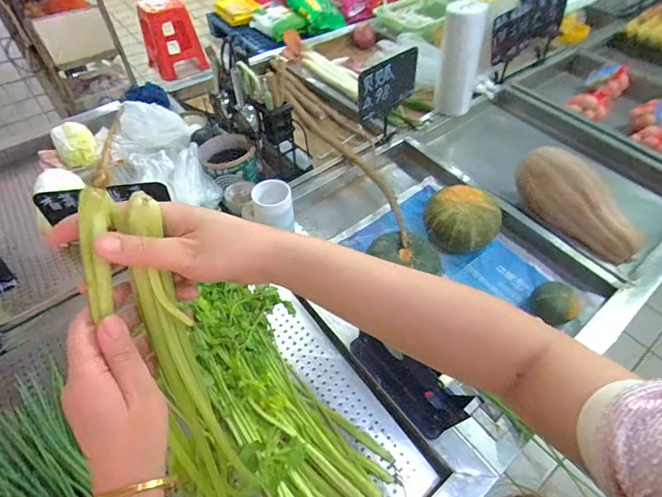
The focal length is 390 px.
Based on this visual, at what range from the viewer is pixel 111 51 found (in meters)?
1.787

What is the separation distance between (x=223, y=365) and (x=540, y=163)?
750 mm

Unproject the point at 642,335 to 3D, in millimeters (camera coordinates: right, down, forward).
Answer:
(952, 265, 1175)

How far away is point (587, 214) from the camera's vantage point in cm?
76.5

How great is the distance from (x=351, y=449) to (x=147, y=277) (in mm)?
492

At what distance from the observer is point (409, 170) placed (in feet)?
3.237

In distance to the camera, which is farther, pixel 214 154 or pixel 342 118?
pixel 342 118

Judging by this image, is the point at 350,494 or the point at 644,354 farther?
the point at 644,354

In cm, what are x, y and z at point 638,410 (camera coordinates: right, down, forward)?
(18.1, 9.5, 22.9)

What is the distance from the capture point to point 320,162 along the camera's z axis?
1.053 m

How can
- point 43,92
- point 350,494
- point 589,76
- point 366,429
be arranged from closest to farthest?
point 350,494 < point 366,429 < point 589,76 < point 43,92

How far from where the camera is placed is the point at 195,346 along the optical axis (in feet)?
2.183

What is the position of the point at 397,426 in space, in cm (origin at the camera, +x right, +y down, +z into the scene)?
(11.4, 30.2, 67.2)

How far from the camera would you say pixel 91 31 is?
66.73 inches

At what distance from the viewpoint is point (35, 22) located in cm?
154.3

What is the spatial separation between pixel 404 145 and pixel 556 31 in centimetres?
54.1

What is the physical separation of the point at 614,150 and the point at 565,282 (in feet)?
1.289

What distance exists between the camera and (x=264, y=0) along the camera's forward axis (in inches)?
79.26

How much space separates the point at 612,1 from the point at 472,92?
2.756 ft

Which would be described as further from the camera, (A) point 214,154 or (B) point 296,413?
(A) point 214,154

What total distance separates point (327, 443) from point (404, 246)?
381 millimetres

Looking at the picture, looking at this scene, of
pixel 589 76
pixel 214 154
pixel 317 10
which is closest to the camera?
pixel 214 154

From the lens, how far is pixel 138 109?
95.9cm
